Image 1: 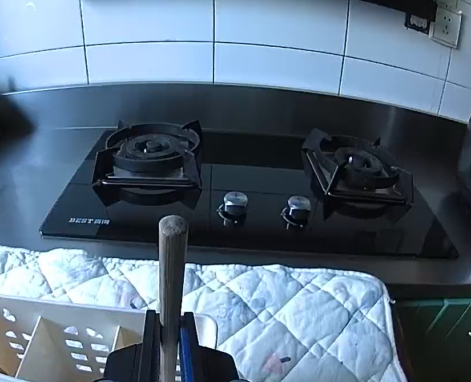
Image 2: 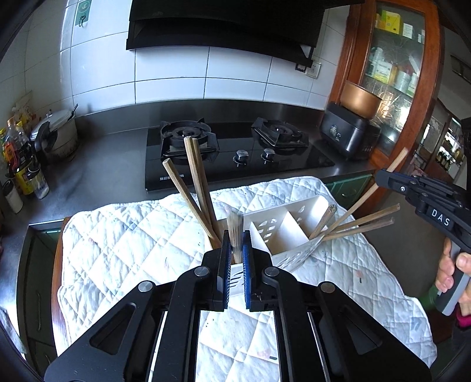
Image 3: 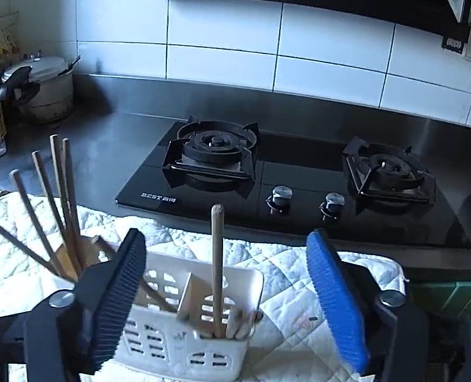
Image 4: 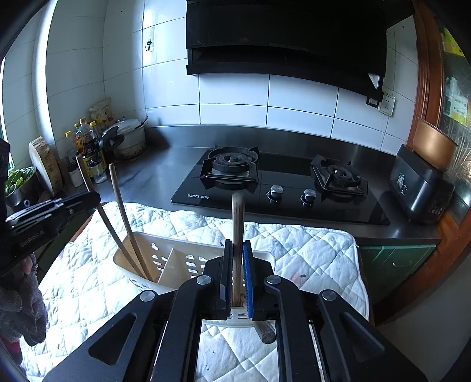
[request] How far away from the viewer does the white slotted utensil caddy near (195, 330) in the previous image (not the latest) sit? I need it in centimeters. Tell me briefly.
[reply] 26.1 centimetres, roughly.
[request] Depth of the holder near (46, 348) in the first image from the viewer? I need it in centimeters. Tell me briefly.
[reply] About 21.9 centimetres from the camera.
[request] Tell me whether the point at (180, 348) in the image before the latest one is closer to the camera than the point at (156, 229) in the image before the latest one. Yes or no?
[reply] Yes
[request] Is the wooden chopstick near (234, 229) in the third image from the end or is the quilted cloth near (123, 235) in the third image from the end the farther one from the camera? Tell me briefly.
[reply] The quilted cloth is the farther one.
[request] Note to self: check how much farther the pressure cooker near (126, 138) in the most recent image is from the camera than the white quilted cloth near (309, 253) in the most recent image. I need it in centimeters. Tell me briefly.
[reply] Depth difference is 36.7 centimetres.
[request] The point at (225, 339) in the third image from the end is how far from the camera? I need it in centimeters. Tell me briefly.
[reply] 20.7 centimetres or so.
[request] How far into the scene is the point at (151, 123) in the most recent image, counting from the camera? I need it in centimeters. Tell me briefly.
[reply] It's about 88.1 centimetres away.
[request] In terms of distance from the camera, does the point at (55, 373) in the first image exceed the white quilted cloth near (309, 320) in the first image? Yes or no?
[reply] No
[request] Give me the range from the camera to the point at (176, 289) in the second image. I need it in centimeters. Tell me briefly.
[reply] Roughly 6.5 centimetres from the viewpoint.
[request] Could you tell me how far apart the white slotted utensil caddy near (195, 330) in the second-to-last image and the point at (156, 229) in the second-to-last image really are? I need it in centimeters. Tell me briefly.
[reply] 29.1 centimetres or so.
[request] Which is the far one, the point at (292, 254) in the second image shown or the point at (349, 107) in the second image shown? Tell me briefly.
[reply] Probably the point at (349, 107) in the second image shown.
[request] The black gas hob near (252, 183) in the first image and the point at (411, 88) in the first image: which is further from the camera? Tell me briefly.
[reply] The point at (411, 88) in the first image, I'd say.
